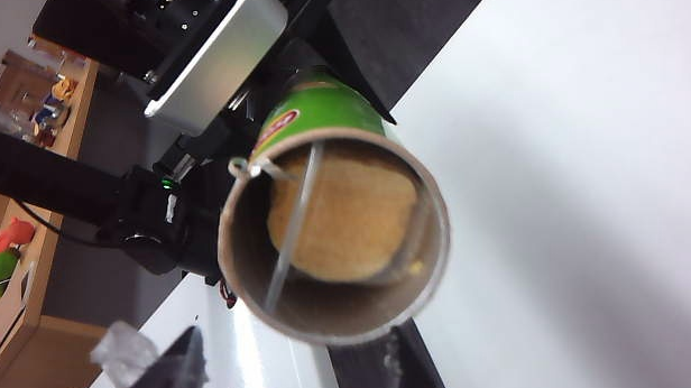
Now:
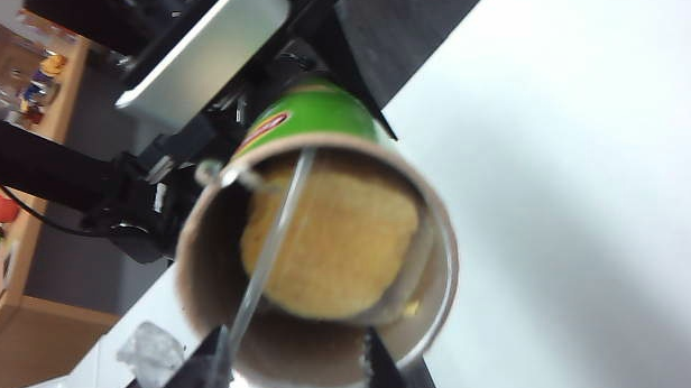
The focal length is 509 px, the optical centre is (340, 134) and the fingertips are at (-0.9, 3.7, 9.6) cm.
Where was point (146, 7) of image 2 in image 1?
[157, 20]
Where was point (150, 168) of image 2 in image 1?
[175, 166]
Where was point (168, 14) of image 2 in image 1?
[179, 26]
